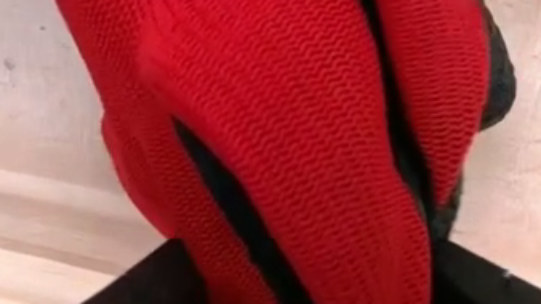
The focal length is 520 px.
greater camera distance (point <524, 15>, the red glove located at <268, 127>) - point <524, 15>
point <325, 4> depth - 0.062 metres
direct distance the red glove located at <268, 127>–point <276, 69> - 0.007 metres
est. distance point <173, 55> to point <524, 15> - 0.087 metres
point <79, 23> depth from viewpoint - 0.068 metres
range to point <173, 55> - 0.061 metres
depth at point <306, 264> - 0.065 metres
